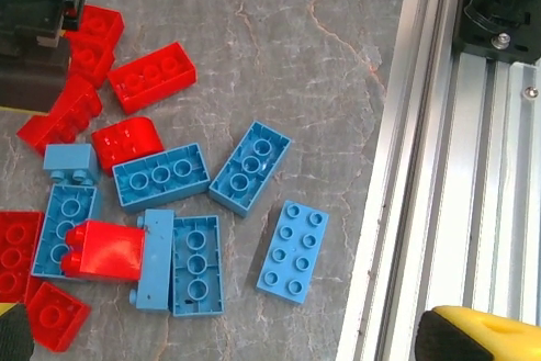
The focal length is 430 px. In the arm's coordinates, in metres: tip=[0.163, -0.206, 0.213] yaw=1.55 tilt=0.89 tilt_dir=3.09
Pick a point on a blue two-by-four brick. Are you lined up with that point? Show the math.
Blue two-by-four brick: at (295, 251)
Spot straight below the gripper: (221, 351)
Offset right in the image ~ 0.051 m
Offset up in the image ~ 0.060 m
Image right, in the arm's axes = (cos(yaw), sin(yaw)) = (cos(1.55), sin(1.55)) = (0.021, 1.000)
Image up, in the arm's axes = (-sin(yaw), cos(yaw)) = (-1.000, 0.021)
Move = offset right * image right + offset up * image up = 0.051 * (0.021, 1.000) + 0.060 * (-1.000, 0.021) = (-0.059, 0.052) m
Goal = tip + move = (0.163, -0.206) + (-0.059, 0.052) = (0.104, -0.154) m
Distance to move = sqrt((-0.059)**2 + 0.052**2) = 0.079 m
Lined up (within 0.02 m)? 0.079 >= 0.02, so no
